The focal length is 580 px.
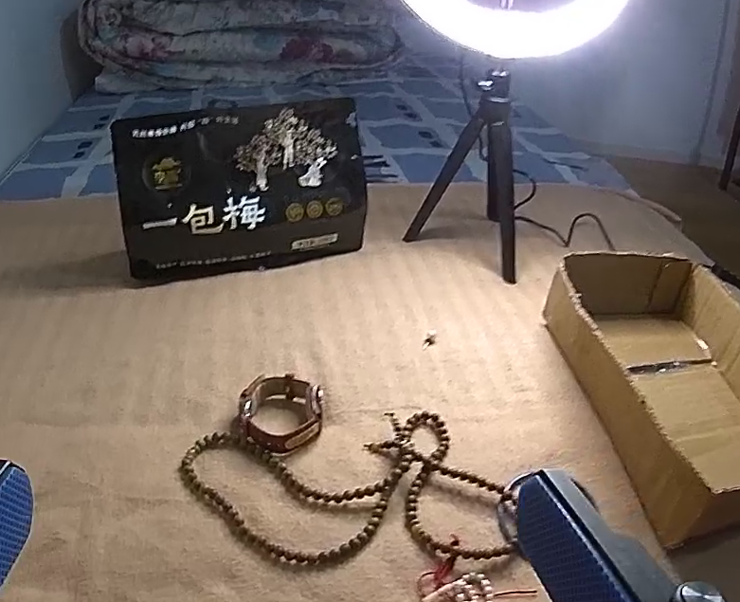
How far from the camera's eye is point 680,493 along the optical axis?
0.998 feet

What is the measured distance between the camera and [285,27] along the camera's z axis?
3.810 ft

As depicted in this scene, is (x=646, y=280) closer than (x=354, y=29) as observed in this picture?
Yes

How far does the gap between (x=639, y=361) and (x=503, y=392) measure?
139 mm

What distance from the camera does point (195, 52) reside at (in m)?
1.134

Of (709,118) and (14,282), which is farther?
(709,118)

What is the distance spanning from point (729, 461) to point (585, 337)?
15.7 cm

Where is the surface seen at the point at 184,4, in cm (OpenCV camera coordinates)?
(-36.8, -62.9, 107.1)

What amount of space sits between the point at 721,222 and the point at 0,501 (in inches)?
79.88

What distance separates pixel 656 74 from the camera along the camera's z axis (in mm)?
1917

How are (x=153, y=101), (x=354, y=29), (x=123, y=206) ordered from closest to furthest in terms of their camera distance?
(x=123, y=206) < (x=153, y=101) < (x=354, y=29)

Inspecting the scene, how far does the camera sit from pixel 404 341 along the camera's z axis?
0.479 m

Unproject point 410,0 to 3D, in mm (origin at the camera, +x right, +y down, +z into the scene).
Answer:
(45, -266, 473)

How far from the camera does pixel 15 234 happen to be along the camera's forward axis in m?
0.568

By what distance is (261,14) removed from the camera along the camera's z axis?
113.0 cm

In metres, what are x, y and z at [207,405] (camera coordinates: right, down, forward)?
(-0.114, 0.074, 0.398)

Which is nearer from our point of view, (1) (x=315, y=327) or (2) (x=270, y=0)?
(1) (x=315, y=327)

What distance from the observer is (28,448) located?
338 mm

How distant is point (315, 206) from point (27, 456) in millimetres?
344

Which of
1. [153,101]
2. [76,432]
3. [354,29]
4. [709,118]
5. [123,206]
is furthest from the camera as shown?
[709,118]

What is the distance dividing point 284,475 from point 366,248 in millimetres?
306

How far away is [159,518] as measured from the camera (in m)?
0.314

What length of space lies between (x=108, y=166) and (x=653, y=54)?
1958 mm
